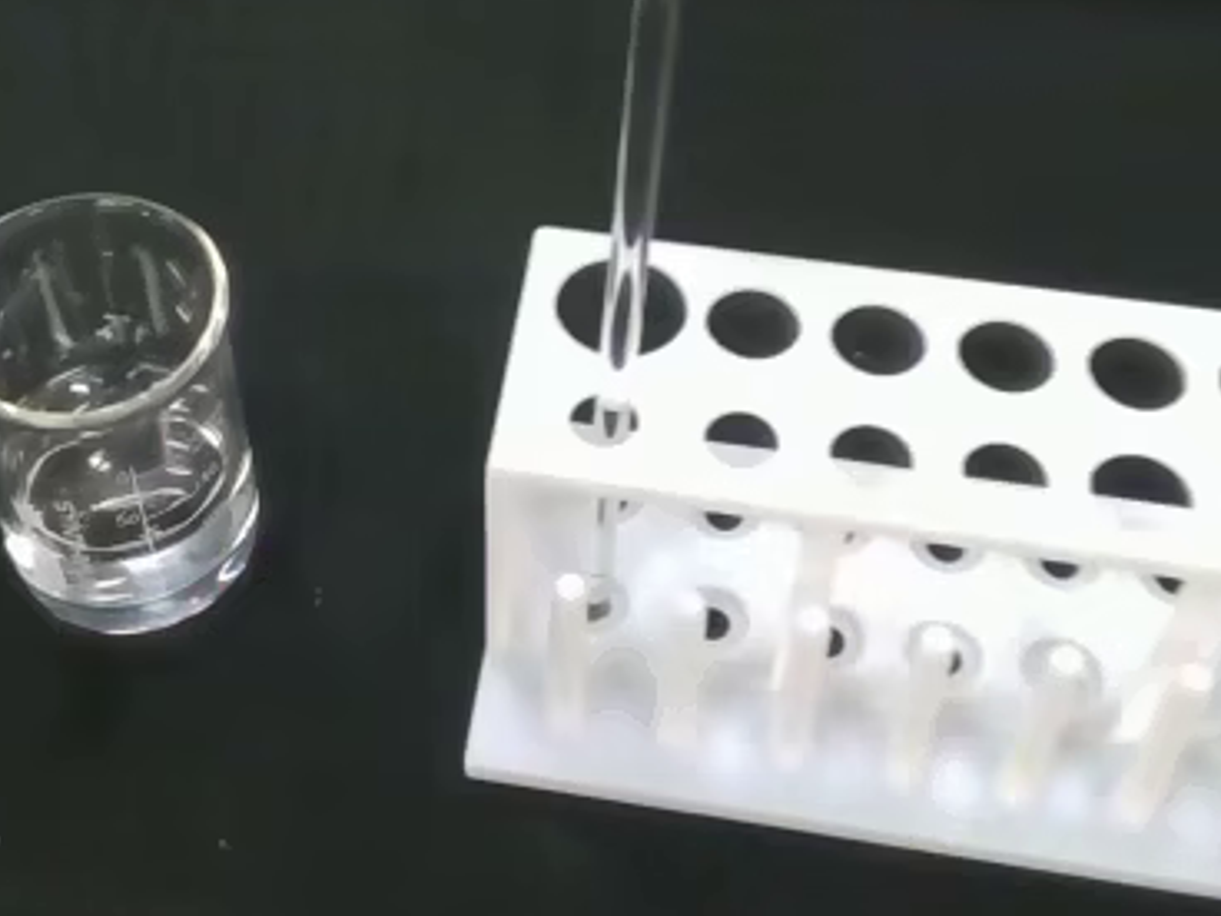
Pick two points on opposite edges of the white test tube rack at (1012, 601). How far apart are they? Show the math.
Actual size ≈ 13.2 cm
Edges: (979, 857), (1052, 294)
Apparent size = √((1052 - 979)² + (857 - 294)²) = 568 px
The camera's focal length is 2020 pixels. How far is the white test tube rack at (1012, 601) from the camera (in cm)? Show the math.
Depth = focal length · actual size / apparent size = 2020 · 13.2 / 568 = 46.9 cm
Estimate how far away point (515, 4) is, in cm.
66.0
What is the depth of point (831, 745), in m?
0.486
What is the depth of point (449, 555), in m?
0.527
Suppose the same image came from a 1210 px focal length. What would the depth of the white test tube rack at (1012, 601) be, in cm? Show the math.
Depth = focal length · actual size / apparent size = 1210 · 13.2 / 568 = 28.1 cm
